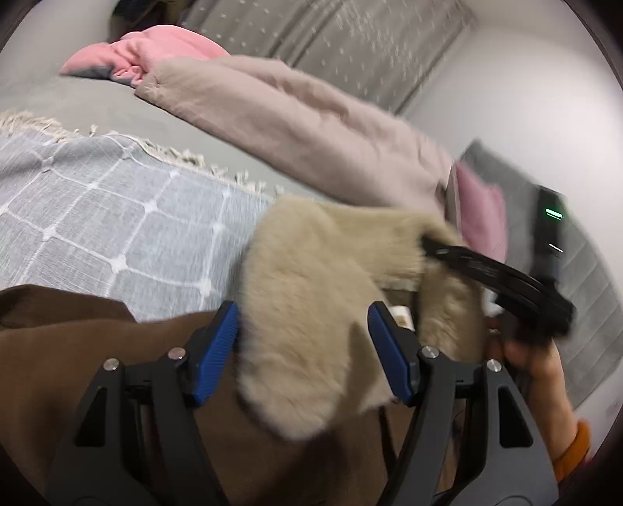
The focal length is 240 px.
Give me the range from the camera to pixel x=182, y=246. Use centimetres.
Around 15.9 centimetres
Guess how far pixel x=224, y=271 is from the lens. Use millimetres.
Around 167 millimetres
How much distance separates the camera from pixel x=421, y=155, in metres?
Around 0.527 metres
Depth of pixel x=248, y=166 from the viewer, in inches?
Around 12.7 inches
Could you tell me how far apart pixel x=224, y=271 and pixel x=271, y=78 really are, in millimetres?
Around 479 millimetres
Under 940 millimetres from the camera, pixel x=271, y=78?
Yes
